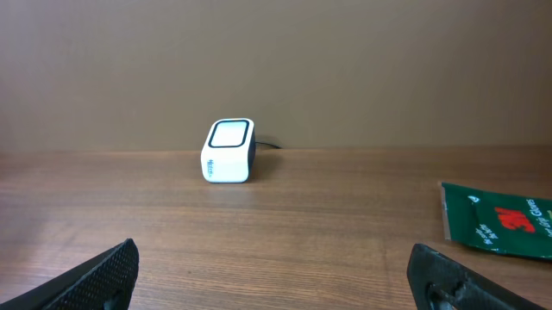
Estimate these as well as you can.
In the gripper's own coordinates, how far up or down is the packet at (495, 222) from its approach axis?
down: 15.2 centimeters

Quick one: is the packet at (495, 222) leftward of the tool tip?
no

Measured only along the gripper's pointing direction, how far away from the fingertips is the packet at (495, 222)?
around 21.2 centimeters

